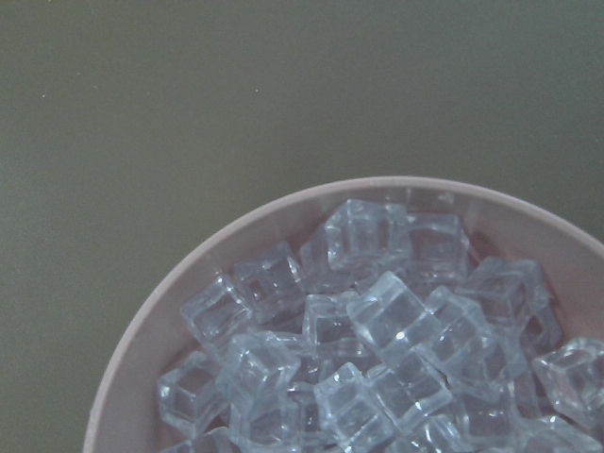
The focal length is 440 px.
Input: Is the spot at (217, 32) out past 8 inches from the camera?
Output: Yes
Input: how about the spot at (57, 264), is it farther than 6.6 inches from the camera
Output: Yes
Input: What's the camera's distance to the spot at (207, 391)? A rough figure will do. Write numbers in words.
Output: Seven inches
